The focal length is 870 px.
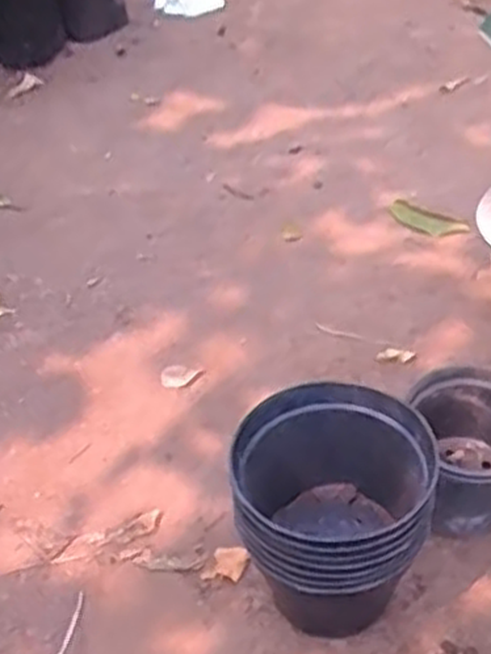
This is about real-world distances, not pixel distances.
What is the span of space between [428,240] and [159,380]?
0.434m

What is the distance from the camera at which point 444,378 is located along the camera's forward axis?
2.874 feet

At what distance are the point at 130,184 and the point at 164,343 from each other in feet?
1.053

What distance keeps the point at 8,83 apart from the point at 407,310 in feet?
2.470

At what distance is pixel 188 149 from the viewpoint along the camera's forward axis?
1388 millimetres

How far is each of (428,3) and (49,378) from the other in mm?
1115

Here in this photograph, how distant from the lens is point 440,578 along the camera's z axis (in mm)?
836

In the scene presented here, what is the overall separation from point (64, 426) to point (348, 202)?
1.774 ft

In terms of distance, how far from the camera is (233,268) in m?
1.200

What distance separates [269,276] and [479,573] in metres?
0.509

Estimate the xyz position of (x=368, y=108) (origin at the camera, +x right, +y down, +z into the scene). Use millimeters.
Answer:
(202, -354, 1467)

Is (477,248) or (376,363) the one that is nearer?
(376,363)

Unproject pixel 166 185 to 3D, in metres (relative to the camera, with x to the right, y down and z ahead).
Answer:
(-0.116, -0.206, 1.335)

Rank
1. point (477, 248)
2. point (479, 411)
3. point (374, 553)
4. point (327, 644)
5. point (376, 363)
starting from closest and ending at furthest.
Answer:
1. point (374, 553)
2. point (327, 644)
3. point (479, 411)
4. point (376, 363)
5. point (477, 248)

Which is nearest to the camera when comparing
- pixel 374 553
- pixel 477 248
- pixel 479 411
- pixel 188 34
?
pixel 374 553

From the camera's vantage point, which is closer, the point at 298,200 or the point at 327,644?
the point at 327,644

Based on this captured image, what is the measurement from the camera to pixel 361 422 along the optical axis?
2.700ft

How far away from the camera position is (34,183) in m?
1.342

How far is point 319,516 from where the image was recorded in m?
0.809

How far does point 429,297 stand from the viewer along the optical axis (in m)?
1.146

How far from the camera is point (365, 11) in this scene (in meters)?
1.709

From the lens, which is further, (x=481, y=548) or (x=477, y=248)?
(x=477, y=248)

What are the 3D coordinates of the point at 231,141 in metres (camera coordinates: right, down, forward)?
(-0.020, -0.285, 1.403)
